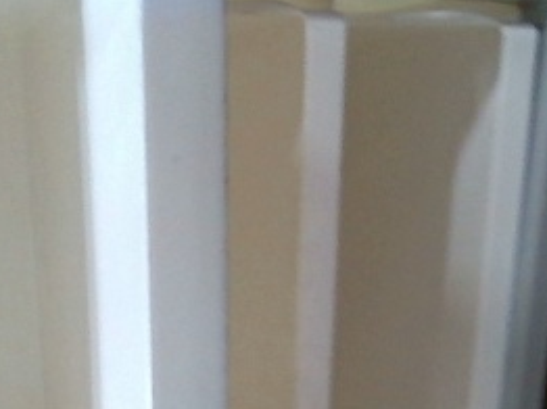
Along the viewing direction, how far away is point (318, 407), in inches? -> roughly 10.0 inches
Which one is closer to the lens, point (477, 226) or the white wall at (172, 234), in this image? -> the white wall at (172, 234)
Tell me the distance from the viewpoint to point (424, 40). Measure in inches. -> roughly 11.2 inches
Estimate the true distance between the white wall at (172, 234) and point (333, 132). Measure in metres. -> roughly 0.140 metres
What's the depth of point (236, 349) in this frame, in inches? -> roughly 10.0 inches
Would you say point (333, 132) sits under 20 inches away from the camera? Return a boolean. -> true
